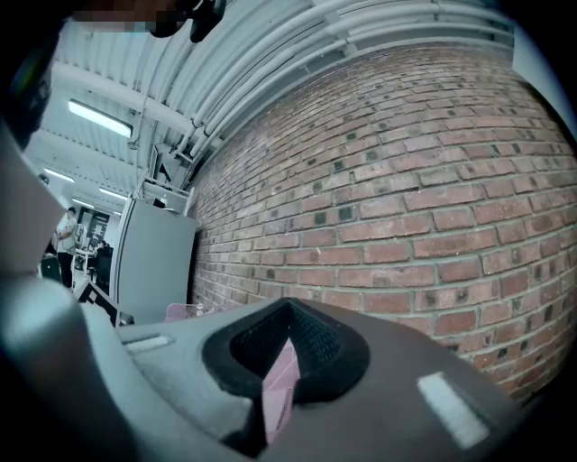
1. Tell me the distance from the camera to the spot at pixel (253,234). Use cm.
Somewhere near 59.7cm.
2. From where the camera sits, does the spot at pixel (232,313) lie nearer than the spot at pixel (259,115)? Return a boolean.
true
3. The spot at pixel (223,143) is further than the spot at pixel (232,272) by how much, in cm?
81.2cm, approximately.
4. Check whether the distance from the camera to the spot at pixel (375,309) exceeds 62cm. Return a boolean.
false
